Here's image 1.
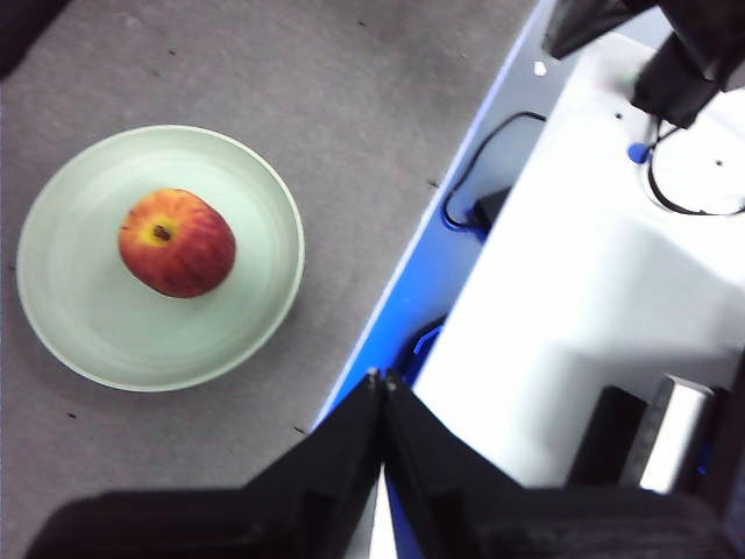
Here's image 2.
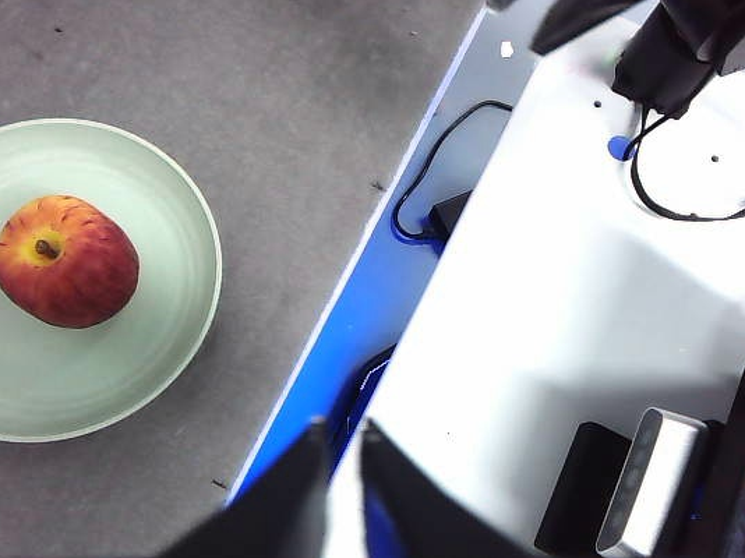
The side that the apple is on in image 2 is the left.
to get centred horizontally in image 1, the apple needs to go right.
